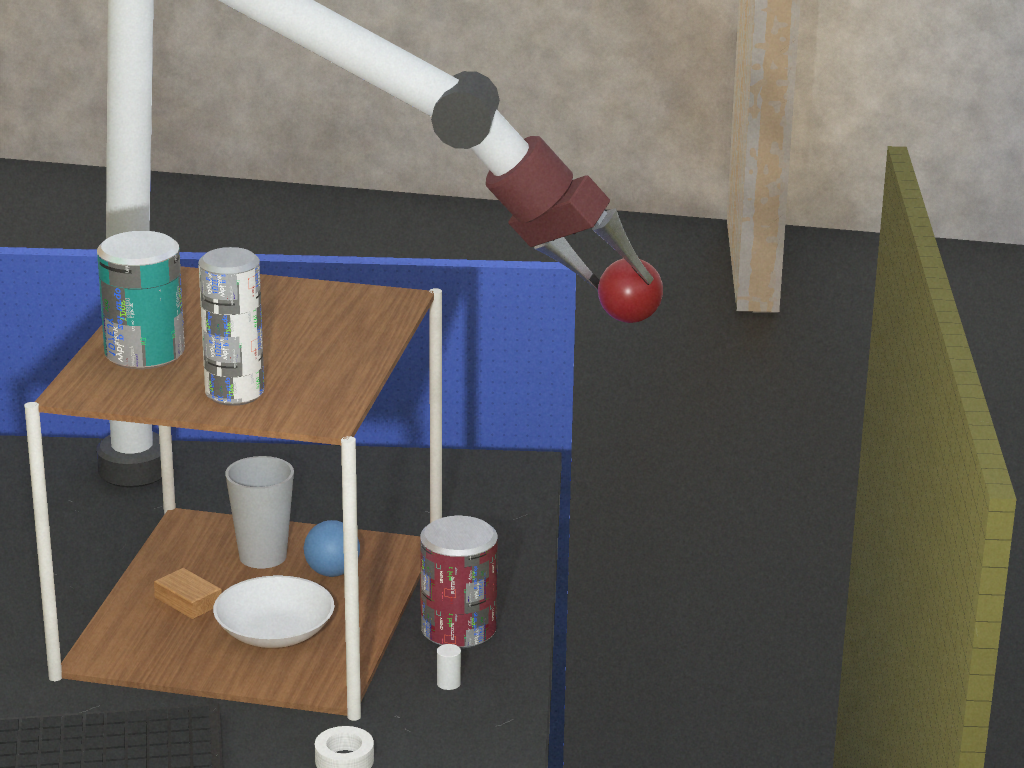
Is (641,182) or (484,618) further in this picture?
(641,182)

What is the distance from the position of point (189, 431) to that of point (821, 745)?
1044mm

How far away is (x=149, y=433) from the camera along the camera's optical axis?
255.5 cm

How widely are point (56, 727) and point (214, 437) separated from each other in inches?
29.46

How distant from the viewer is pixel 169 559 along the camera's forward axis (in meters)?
2.406

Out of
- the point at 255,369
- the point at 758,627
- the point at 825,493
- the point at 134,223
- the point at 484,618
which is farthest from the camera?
the point at 825,493

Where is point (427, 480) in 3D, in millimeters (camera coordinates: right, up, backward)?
(-92, -106, -2576)

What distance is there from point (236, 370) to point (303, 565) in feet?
1.240

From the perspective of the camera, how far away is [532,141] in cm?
234.2

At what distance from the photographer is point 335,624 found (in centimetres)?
229.8

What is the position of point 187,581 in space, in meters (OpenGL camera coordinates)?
(-0.321, -0.195, -2.328)

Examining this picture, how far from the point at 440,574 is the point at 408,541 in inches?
8.33

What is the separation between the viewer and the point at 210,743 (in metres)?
2.098

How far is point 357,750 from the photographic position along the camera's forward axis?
2088 millimetres

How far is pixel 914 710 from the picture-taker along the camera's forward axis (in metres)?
2.161

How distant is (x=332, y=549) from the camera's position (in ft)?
7.693

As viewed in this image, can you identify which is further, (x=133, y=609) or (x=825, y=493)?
(x=825, y=493)
